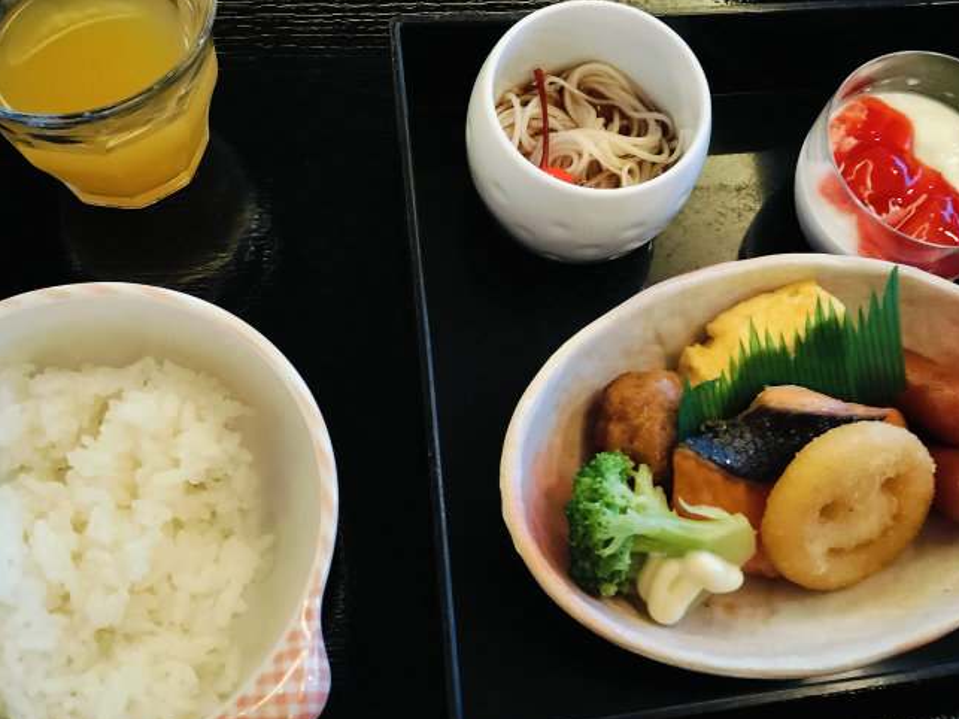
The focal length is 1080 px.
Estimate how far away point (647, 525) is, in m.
0.30
